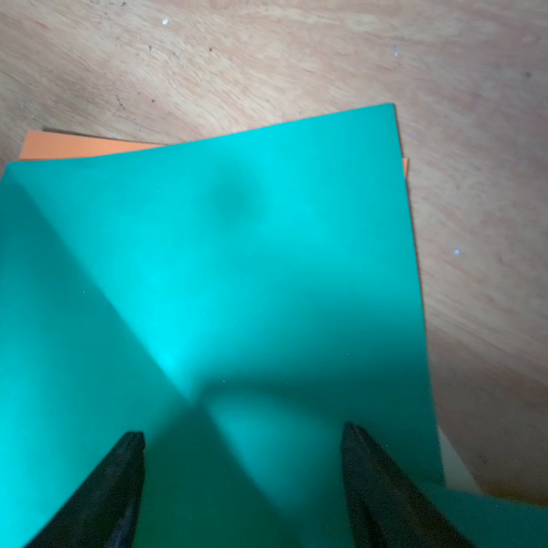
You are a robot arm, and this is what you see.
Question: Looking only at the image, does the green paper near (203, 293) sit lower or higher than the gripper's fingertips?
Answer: higher

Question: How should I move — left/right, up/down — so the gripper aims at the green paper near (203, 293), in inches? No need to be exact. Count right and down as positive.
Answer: [-1, -1]

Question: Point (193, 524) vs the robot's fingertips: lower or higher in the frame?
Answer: lower

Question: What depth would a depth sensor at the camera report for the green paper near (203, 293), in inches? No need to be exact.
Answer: 5

